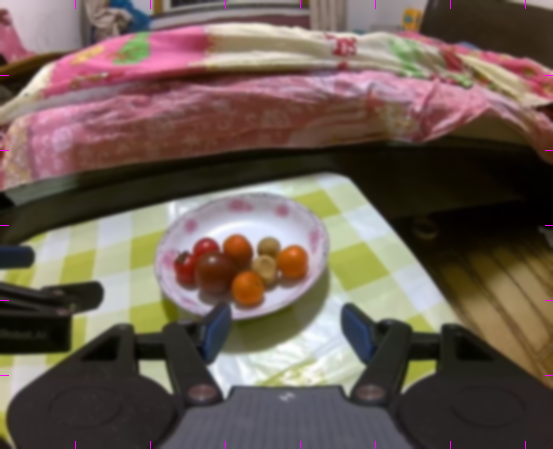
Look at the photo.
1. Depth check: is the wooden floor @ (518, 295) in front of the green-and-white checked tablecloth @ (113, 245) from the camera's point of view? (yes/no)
no
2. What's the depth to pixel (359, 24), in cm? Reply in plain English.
The camera is 231 cm from pixel (359, 24).
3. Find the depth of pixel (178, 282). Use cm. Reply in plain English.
It's roughly 27 cm from the lens.
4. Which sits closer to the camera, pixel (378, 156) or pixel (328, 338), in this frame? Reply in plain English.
Going with pixel (328, 338).
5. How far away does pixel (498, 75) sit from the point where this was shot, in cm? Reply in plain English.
Maybe 65 cm.
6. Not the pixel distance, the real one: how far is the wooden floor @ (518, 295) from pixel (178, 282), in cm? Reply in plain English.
It's about 81 cm.
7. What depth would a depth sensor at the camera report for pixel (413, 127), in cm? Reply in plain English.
The depth is 42 cm.
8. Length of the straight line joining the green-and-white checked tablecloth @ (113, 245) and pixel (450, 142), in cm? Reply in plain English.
About 60 cm, straight-line.
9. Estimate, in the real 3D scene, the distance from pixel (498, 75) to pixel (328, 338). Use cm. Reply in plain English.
I'd say 101 cm.
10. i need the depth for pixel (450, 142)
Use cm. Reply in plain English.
46 cm, roughly.
